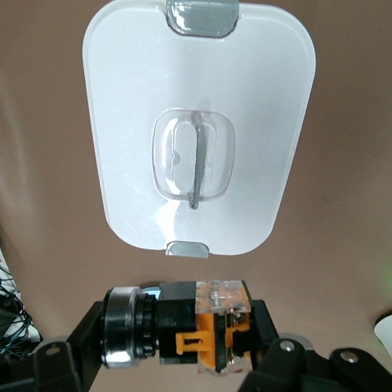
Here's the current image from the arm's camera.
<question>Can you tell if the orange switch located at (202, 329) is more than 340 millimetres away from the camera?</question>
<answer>no</answer>
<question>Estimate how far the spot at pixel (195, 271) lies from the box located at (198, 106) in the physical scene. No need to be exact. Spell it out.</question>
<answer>four hundred eighty-four millimetres</answer>
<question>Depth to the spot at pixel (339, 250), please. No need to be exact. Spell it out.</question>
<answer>six hundred seventy-five millimetres</answer>
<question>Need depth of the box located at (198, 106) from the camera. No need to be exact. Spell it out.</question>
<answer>three hundred forty-one millimetres</answer>
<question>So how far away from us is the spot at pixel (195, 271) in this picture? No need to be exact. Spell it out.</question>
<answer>seven hundred forty millimetres</answer>
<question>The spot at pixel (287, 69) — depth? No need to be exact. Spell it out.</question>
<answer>three hundred fourteen millimetres</answer>
